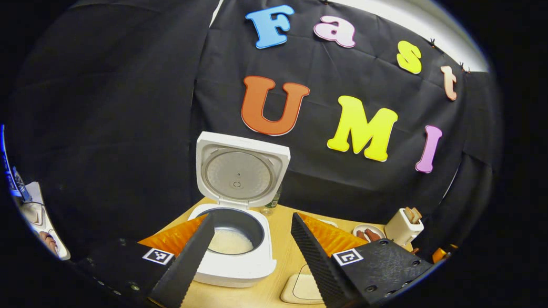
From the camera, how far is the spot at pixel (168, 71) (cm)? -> 54.8cm
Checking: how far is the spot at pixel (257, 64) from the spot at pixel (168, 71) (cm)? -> 41.9cm
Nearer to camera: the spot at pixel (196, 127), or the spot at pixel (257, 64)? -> the spot at pixel (257, 64)
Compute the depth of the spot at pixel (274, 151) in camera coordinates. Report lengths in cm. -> 37.9cm
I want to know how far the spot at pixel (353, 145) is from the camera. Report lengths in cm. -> 73.6cm
